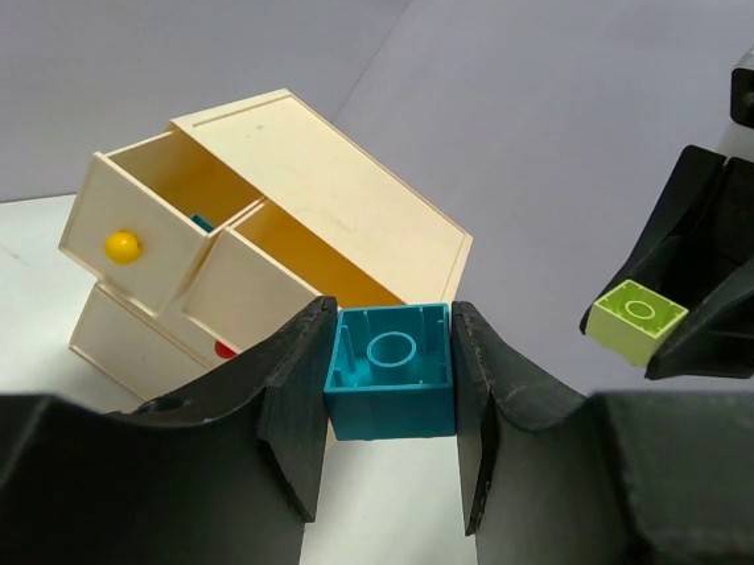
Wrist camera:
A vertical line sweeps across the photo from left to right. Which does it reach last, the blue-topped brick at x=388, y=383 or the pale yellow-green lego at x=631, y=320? the pale yellow-green lego
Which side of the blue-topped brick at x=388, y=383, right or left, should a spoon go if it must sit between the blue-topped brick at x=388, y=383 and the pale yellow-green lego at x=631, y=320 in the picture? right
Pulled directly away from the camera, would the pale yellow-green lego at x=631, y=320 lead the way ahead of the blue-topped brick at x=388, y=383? yes
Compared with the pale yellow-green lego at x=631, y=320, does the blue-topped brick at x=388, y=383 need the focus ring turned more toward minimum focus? yes
